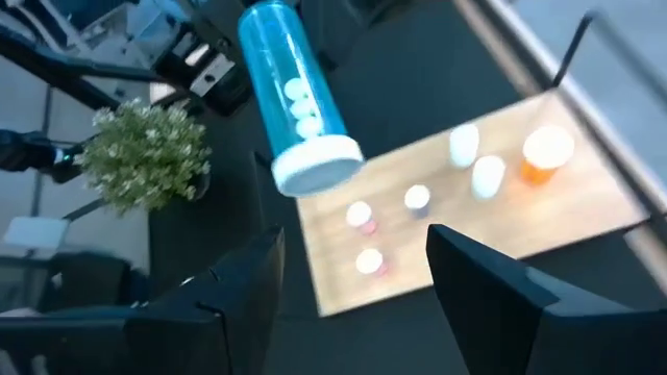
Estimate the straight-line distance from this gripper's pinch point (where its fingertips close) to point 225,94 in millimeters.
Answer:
156

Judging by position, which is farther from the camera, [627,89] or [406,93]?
[627,89]

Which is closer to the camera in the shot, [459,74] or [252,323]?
[252,323]

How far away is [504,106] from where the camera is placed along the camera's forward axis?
1.692 feet

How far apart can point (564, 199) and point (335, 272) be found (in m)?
0.304

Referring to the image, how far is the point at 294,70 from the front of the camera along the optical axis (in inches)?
4.02

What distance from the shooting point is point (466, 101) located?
21.33 inches

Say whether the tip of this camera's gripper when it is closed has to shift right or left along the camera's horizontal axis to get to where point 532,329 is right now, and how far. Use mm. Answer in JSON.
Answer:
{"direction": "right", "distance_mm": 25}

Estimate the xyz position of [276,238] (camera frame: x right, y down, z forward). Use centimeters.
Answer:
(-1.6, 1.5, 9.6)

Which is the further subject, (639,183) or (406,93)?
(406,93)

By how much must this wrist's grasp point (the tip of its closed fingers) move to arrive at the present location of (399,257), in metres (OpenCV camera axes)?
(0.079, 0.078, 0.340)

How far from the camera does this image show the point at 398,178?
1.608ft

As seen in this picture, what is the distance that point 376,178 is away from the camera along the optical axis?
502 millimetres

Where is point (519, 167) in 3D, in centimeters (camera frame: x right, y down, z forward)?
(24.5, -2.4, 43.9)

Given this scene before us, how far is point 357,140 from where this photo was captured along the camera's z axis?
23.03 inches

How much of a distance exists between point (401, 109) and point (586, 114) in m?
0.259

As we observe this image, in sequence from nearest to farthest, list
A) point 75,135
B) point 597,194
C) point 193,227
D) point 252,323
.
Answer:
point 252,323, point 597,194, point 193,227, point 75,135

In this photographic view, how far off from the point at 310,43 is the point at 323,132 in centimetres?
3.9

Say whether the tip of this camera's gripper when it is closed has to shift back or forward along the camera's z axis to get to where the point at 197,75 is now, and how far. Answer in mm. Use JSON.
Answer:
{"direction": "forward", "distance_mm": 95}

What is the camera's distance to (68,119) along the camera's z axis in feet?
8.362

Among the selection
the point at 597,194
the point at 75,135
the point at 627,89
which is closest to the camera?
the point at 597,194

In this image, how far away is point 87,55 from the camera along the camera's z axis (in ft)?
6.587

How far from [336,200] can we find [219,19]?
1.218ft

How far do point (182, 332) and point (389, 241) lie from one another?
43.0 centimetres

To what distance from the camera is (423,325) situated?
1.471ft

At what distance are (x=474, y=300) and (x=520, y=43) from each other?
1.949 ft

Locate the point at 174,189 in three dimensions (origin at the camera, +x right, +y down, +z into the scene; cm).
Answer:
(-25.3, 0.6, 54.2)
